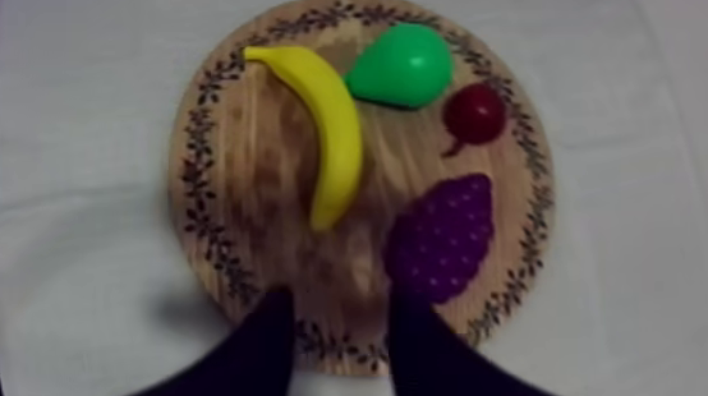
(1) Depth to the point at x=132, y=266, please. Answer in millimetres. Roughly is fine. Return JSON.
Solution: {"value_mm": 321}
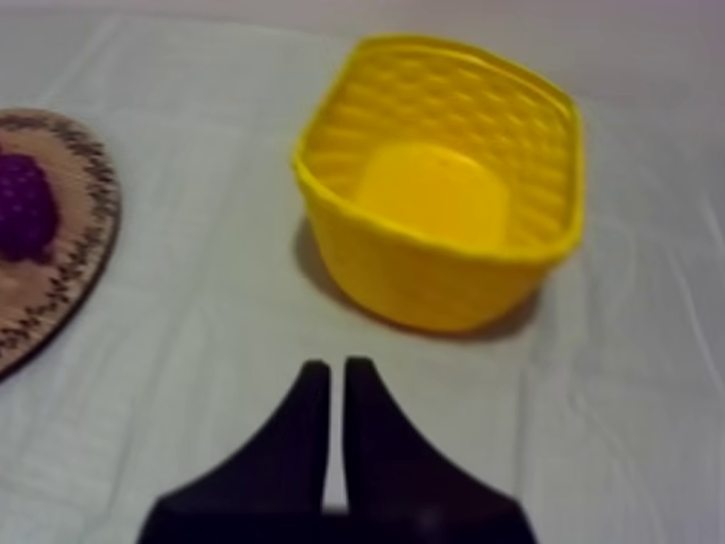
(2) Depth to the point at x=25, y=97, please. Answer in millimetres. Roughly is fine. Return JSON.
Solution: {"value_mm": 479}
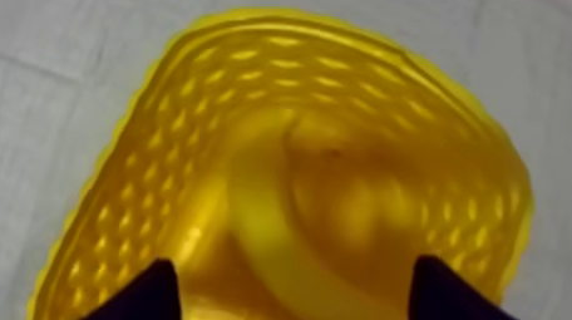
(3) Depth to the point at x=193, y=58, please. Answer in millimetres. Roughly is fine. Return JSON.
Solution: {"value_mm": 206}
